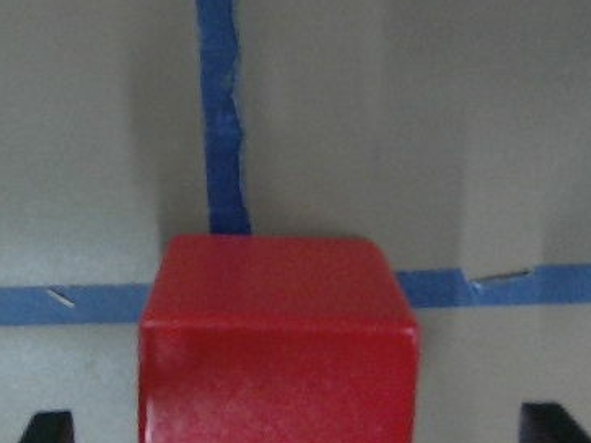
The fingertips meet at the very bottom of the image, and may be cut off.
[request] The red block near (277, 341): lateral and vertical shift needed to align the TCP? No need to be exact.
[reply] Left by 0 inches / up by 1 inch.
